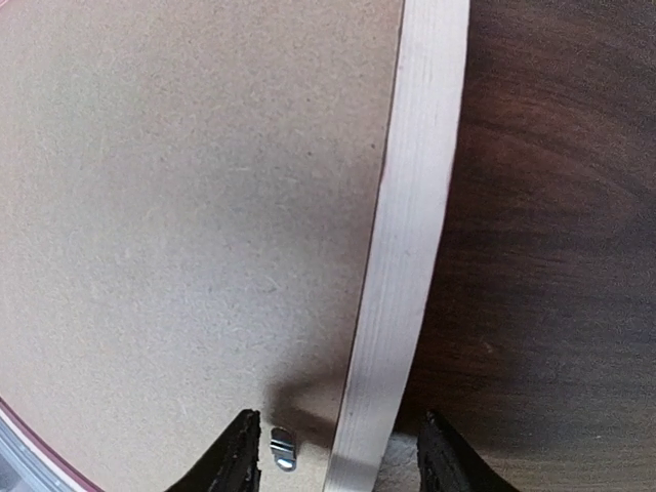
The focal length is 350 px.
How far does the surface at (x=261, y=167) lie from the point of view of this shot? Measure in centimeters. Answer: The depth is 9.3 cm.
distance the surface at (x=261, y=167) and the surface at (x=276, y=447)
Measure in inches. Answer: Straight line: 3.6 in.
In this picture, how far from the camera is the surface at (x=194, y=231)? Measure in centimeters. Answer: Depth: 10.1 cm.
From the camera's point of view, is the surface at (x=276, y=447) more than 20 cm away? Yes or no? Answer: no
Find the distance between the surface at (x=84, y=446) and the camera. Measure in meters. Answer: 0.146 m or so.
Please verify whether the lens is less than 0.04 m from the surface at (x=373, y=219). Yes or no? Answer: no
